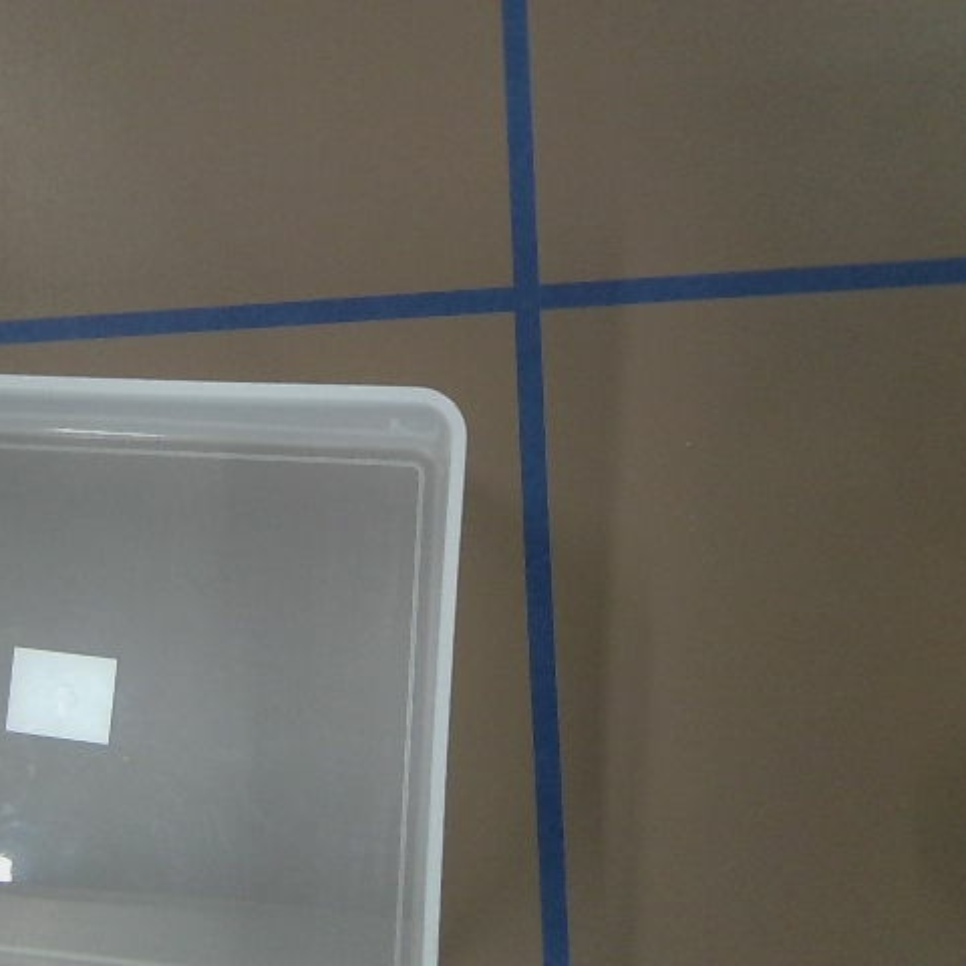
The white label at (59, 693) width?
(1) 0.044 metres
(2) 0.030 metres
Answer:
(1) 0.044 metres
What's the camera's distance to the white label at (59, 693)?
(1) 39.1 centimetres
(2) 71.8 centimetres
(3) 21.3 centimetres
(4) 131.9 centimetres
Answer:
(1) 39.1 centimetres
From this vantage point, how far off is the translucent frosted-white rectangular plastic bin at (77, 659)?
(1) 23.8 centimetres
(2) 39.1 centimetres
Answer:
(2) 39.1 centimetres
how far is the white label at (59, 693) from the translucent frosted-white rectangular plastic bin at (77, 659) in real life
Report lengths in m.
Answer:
0.016 metres.
